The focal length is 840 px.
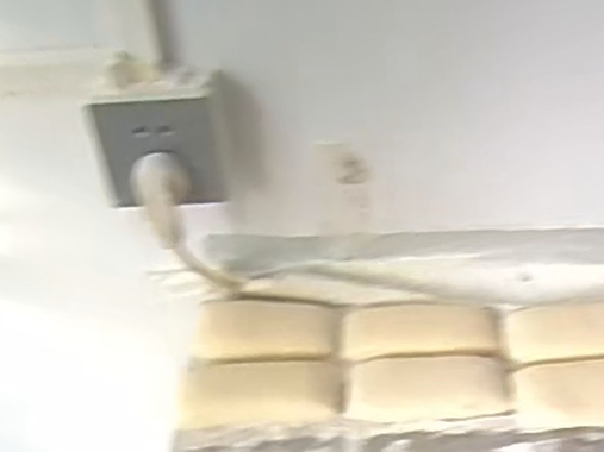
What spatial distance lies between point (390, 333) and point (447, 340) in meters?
0.04

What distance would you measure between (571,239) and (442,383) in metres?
0.18

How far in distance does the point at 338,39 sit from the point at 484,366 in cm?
26.5

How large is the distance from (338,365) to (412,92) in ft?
0.71

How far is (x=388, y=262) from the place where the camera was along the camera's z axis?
0.70m

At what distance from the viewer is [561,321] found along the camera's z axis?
63.8 centimetres

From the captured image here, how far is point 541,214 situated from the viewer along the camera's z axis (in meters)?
0.66

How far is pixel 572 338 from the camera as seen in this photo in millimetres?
625

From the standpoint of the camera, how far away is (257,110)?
62.3 centimetres

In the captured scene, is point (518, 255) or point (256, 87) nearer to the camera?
point (256, 87)

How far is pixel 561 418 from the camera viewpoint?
0.58m

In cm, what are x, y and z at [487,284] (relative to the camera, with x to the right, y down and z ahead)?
(15.3, 4.9, 68.7)

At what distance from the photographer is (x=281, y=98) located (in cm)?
62.7

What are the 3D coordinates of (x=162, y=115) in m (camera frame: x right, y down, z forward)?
(-0.096, -0.076, 0.584)

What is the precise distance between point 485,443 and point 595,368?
10.3 cm

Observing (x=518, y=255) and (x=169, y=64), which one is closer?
(x=169, y=64)

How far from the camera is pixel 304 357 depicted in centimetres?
63.9

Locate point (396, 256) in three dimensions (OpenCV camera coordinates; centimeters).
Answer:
(7.7, 2.5, 68.6)

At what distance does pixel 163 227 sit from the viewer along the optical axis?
60.3 cm

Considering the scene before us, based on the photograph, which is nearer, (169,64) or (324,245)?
(169,64)

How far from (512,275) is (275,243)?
198 mm
